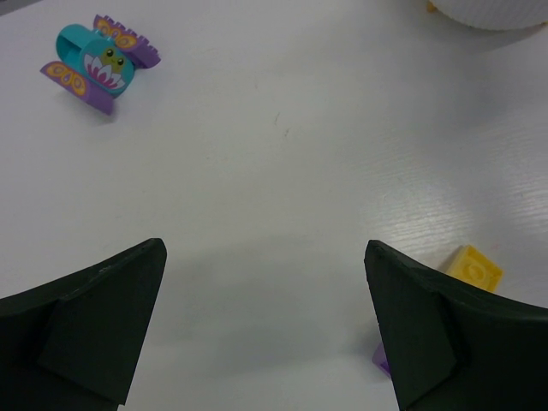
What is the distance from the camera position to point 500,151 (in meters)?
0.262

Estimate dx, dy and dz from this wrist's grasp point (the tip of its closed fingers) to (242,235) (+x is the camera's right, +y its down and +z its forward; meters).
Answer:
(-0.024, 0.006, 0.147)

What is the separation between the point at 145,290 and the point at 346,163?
0.670 feet

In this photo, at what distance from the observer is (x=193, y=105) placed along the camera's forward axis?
1.057 feet

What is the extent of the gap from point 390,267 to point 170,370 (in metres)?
0.255

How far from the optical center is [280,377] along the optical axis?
0.276 metres

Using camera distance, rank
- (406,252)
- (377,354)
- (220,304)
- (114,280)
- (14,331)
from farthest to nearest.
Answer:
1. (220,304)
2. (406,252)
3. (377,354)
4. (114,280)
5. (14,331)

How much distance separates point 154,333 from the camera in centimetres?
30.2

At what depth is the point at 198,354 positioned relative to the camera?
292mm

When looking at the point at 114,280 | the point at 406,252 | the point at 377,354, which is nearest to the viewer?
the point at 114,280

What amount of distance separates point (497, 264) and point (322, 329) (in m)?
0.145

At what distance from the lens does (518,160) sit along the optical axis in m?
0.259

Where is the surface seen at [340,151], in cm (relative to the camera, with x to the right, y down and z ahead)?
(5.5, -5.0, 28.8)

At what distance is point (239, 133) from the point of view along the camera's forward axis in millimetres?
309

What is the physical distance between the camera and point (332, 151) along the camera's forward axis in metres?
0.289

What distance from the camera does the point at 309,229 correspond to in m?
0.285

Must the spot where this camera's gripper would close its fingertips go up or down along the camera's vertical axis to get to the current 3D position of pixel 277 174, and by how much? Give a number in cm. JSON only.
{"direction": "up", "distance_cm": 4.8}

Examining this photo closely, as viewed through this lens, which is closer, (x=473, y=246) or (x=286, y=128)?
(x=473, y=246)

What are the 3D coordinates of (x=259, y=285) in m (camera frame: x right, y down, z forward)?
(-0.015, 0.065, 0.289)

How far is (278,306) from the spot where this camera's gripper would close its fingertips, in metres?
0.149

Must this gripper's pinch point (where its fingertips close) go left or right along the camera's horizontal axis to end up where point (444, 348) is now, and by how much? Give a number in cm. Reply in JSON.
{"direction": "right", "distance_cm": 4.6}

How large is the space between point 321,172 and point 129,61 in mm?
218

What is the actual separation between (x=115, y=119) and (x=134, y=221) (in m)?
0.108

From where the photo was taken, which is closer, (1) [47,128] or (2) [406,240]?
(2) [406,240]

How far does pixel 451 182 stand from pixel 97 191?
1.071 ft

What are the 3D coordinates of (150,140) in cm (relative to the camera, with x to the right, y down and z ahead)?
(-12.4, -6.8, 32.7)
